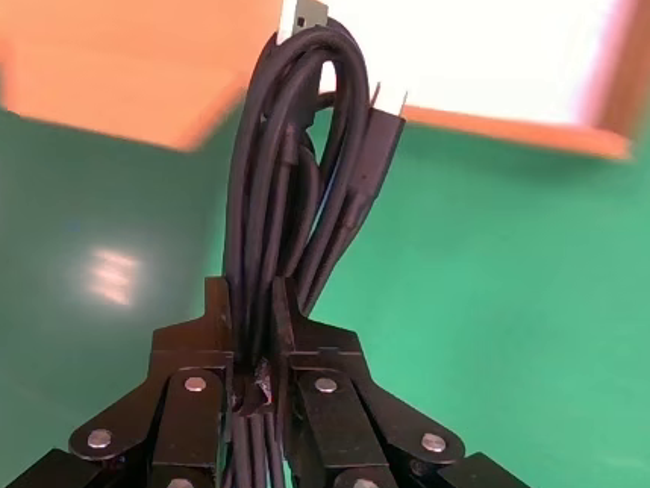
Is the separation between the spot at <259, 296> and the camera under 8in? Yes.
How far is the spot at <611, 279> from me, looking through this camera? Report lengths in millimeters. Approx. 335mm.
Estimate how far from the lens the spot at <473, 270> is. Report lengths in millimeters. Approx. 357mm.
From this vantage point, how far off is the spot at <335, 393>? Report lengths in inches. Approx. 4.8in.
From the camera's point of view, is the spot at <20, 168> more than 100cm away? No.
